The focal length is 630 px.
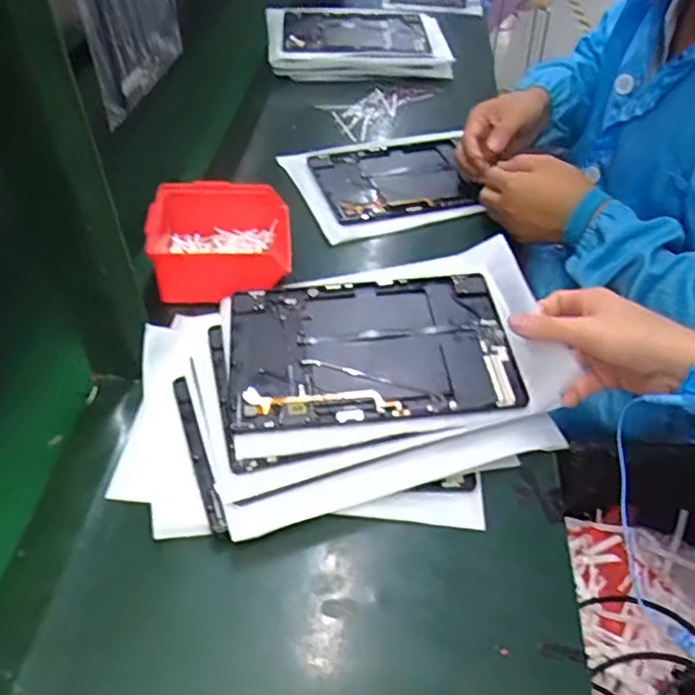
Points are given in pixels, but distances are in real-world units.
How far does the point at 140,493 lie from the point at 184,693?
15.0 cm

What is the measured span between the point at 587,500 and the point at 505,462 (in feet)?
1.132

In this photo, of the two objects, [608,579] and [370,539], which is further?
[608,579]

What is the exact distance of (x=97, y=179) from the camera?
43.9 centimetres

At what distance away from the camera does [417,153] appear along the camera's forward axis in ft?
2.873

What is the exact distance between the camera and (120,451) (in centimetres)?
50.7

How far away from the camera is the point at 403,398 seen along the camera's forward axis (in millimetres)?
510

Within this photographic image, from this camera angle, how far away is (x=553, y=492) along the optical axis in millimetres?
494

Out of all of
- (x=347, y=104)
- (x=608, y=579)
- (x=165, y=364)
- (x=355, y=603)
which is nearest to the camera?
(x=355, y=603)

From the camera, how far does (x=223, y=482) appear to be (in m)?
0.467

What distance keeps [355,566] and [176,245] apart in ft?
1.336

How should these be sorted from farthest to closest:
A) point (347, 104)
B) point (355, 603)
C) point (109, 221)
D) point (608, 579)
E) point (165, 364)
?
point (347, 104), point (608, 579), point (165, 364), point (109, 221), point (355, 603)

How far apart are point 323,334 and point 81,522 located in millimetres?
240

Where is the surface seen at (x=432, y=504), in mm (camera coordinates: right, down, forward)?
(64, 118, 474)

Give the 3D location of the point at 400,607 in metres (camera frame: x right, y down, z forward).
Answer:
(0.036, 0.175, 0.426)

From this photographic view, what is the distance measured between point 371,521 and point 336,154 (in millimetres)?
537

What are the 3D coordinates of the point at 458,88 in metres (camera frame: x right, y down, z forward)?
(0.176, -0.413, 1.008)

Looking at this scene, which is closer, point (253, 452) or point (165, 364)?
point (253, 452)

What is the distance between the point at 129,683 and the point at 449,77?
0.952 m

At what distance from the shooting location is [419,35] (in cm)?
105.3

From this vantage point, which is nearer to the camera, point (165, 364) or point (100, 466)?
point (100, 466)

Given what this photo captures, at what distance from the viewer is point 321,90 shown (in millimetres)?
988

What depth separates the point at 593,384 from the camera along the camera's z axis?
0.495 meters
